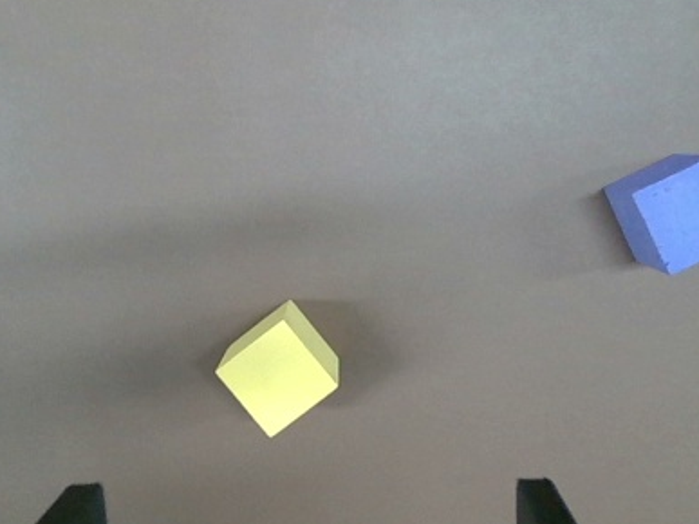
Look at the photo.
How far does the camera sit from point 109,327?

53.6 centimeters

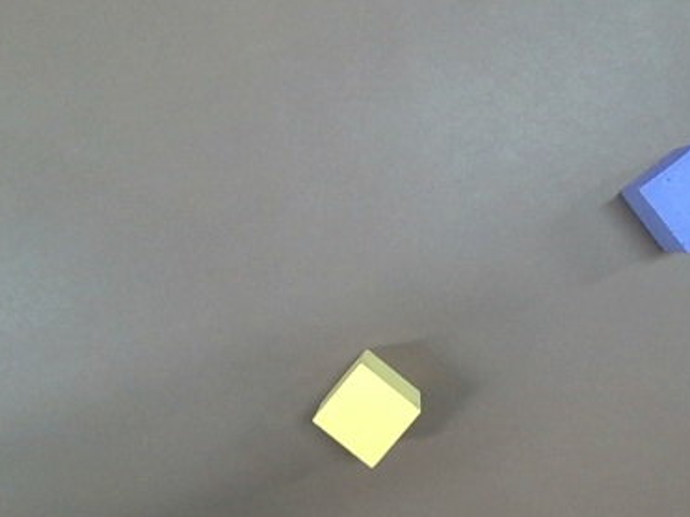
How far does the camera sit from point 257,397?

62.0 centimeters

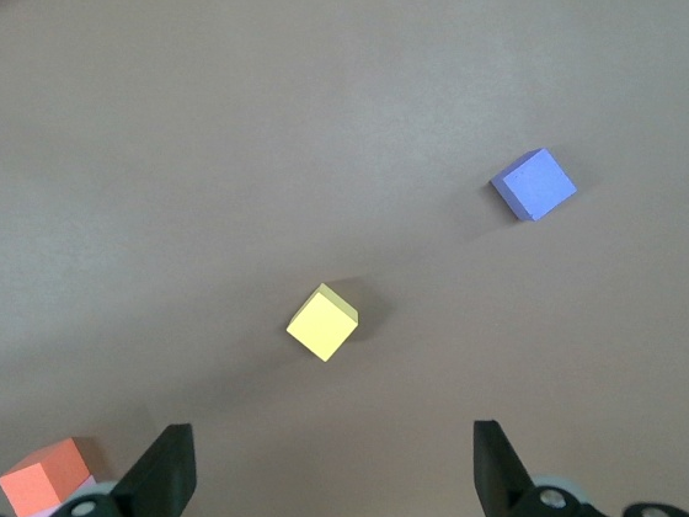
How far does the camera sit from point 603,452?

62.1 centimeters

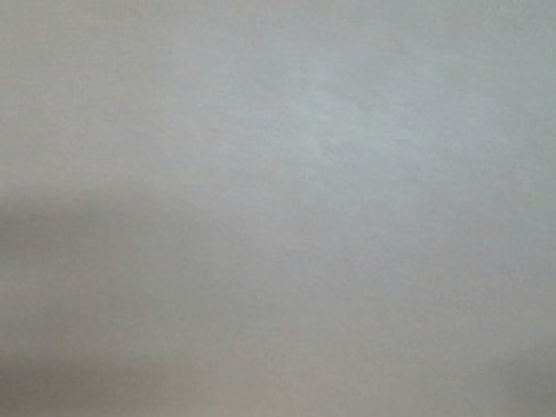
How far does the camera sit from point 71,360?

40.4 centimeters

